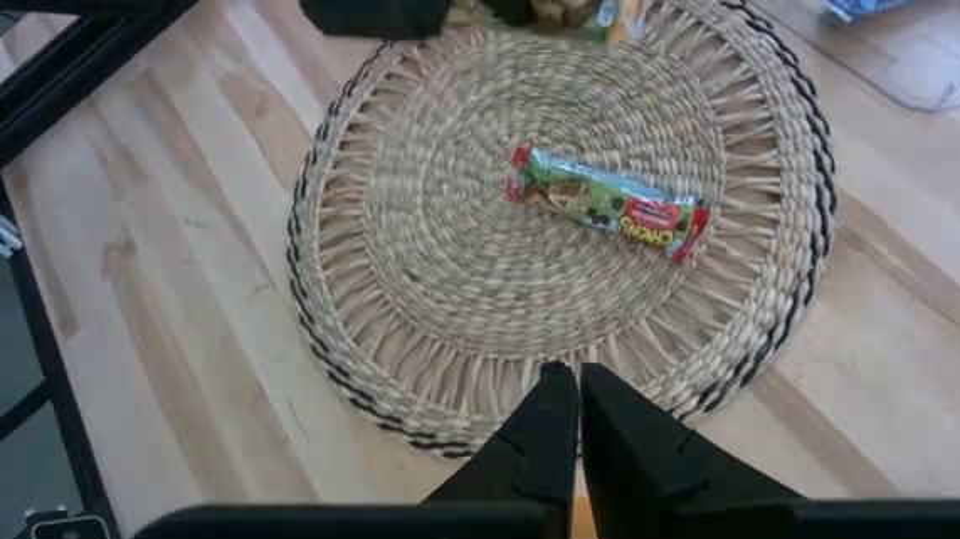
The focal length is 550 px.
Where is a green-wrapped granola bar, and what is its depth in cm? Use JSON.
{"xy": [592, 195], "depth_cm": 32.4}
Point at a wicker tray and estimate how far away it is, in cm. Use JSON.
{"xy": [458, 286], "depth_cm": 36.0}
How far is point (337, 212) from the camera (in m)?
0.404
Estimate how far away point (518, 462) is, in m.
0.067
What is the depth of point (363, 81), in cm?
43.6
